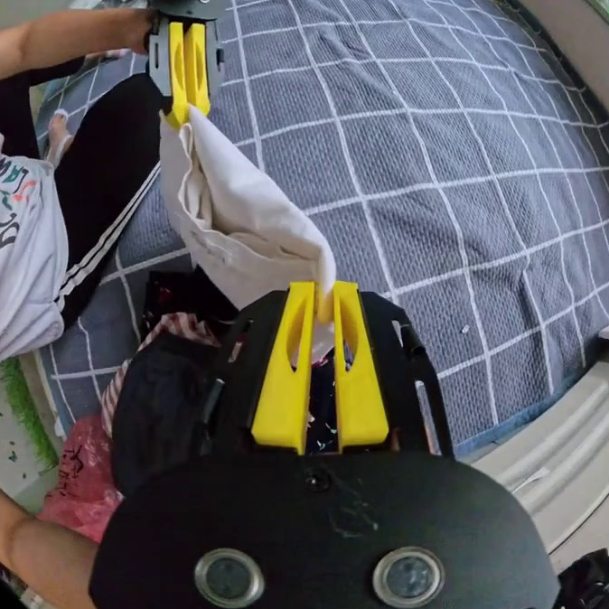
What is the distance between the camera and pixel (450, 144)? A rough figure will do. Say it as you would aloud.

Forty-five centimetres.

At what distance from the camera does pixel (317, 180) appear? A rough figure will do. Say it as you would aloud.

Forty-seven centimetres.

What depth does the camera see pixel (460, 140) at? A rough figure will do. Say it as you would aloud.

Forty-five centimetres.

How long would a straight line from pixel (519, 199) to pixel (184, 269) be? A rough figure will do. Say it as you would aloud.

Eighty centimetres.

I'd like the distance from the camera to pixel (440, 230). A rough figure will do. Say it as you would aloud.

Forty-six centimetres.

Tell me the distance from the camera to pixel (184, 269). A rough figure will do. Say it as you would aloud.

Forty-eight centimetres.

the depth at pixel (324, 207)? A rough figure will do. Say it as you would aloud.

Forty-seven centimetres.

Where along the depth axis is pixel (519, 199), counting from the camera? A rough figure will do. Say it as you would aloud.

Forty-four centimetres.

